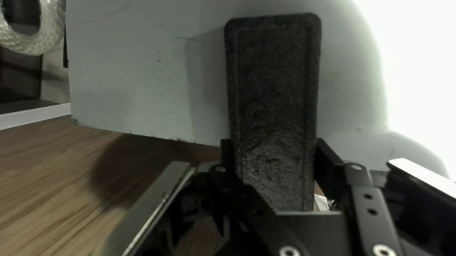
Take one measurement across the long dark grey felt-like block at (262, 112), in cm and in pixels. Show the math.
Real span ≈ 5.0 cm
Edges: (229, 113), (316, 111)
Span in the image = √((316 - 229)² + (113 - 111)²) = 87 px
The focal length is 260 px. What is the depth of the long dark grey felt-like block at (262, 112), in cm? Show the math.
Distance = focal length · real span / span in the image = 260 · 5.0 / 87 = 14.9 cm
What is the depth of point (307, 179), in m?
0.157
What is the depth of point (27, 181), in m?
0.578
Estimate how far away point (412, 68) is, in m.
0.151
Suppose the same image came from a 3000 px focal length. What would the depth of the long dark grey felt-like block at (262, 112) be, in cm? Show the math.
Distance = focal length · real span / span in the image = 3000 · 5.0 / 87 = 172.4 cm
